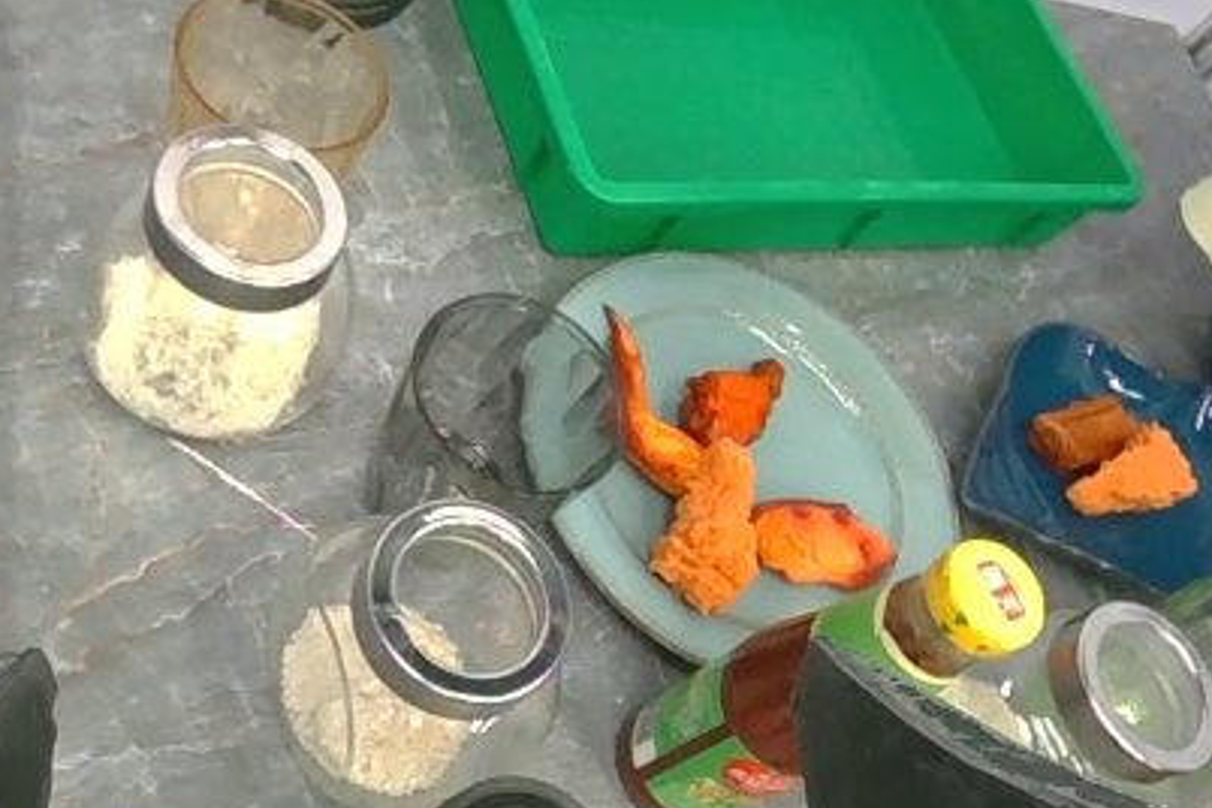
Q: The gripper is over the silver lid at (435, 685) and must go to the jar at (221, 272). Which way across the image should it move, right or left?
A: left
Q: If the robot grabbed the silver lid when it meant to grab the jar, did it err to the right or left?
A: right
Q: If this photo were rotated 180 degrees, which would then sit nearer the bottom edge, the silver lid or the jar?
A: the jar
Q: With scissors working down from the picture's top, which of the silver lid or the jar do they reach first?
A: the jar
